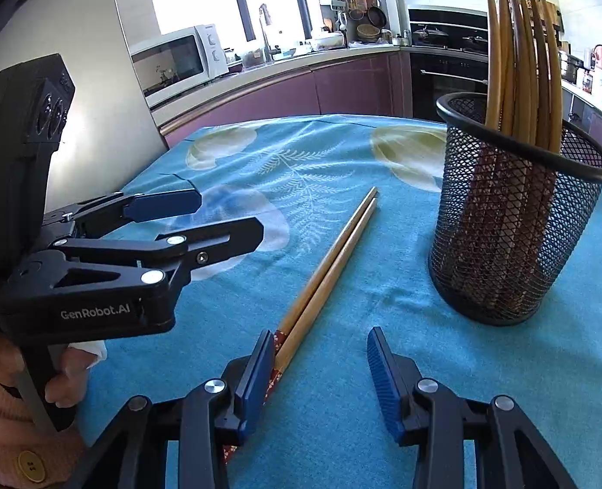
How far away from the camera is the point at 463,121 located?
7.2 cm

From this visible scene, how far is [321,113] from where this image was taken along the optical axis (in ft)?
3.62

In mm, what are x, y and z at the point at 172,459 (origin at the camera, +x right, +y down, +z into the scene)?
(-68, 104, 88)

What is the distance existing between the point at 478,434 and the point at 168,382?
152 mm

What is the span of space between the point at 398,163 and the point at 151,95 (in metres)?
0.81

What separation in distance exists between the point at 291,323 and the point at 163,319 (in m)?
0.07

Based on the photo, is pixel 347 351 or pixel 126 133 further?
pixel 126 133

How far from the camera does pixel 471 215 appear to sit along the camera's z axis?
94 mm

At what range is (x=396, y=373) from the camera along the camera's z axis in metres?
0.08

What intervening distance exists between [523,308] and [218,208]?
0.812ft

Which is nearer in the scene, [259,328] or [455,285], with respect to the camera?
[455,285]

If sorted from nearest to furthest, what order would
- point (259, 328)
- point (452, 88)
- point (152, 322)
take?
1. point (152, 322)
2. point (259, 328)
3. point (452, 88)

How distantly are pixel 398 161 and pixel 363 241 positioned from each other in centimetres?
11.6

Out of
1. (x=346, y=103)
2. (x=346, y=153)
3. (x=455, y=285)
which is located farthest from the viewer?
(x=346, y=103)

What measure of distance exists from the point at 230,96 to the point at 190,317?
742mm

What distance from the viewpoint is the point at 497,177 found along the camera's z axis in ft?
0.24

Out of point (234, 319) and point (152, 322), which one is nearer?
point (152, 322)

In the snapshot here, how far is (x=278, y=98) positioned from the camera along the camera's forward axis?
2.798 feet

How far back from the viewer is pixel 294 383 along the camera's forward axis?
11.3cm

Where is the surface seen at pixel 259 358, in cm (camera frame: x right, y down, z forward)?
(-1.6, 4.2, 9.3)

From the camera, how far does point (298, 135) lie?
0.31 m

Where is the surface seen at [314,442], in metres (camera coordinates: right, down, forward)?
(0.005, 0.084, 0.090)

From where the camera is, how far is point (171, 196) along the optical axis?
0.17 meters
